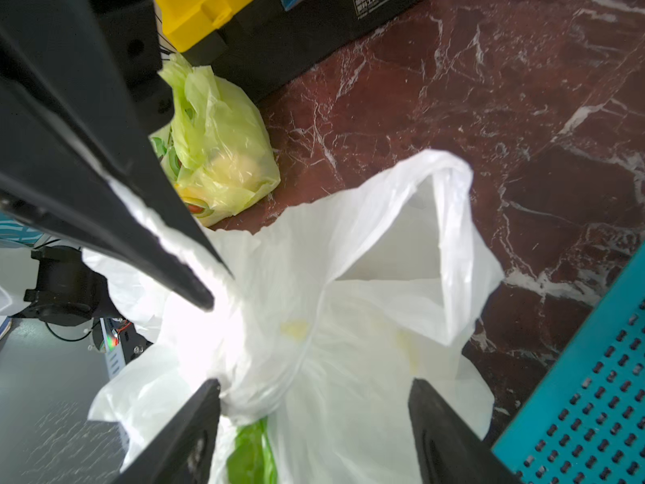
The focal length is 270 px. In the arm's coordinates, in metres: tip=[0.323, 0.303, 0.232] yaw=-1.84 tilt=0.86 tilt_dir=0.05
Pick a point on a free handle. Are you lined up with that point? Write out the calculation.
Free handle: pixel (447, 209)
Going straight down, the gripper lands at: (383, 358)
Error right in the image ≈ 0.049 m
Error up in the image ≈ 0.052 m
Image right, in the arm's axes = (cos(yaw), sin(yaw)) = (cos(-1.84), sin(-1.84)) = (-0.266, -0.964)
Image up, in the arm's axes = (-sin(yaw), cos(yaw)) = (0.964, -0.266)
Move = error right × image right + error up × image up = 0.049 × (-0.266, -0.964) + 0.052 × (0.964, -0.266) = (0.037, -0.061) m
Target = tip + move = (0.323, 0.303) + (0.037, -0.061) = (0.360, 0.242) m
Length of the move = √(0.037² + (-0.061)²) = 0.071 m
Lined up (within 0.02 m)? 0.071 ≥ 0.02, so no
